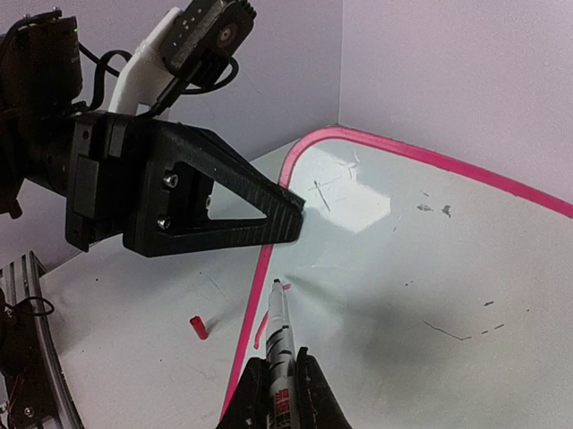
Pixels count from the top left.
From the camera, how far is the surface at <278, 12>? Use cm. 49.9 cm
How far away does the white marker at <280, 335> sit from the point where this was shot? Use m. 0.103 m
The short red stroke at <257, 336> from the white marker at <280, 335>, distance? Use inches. 2.6 in
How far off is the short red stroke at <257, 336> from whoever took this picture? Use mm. 162 mm
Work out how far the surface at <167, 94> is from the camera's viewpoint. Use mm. 149 mm
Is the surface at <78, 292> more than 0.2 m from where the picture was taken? yes
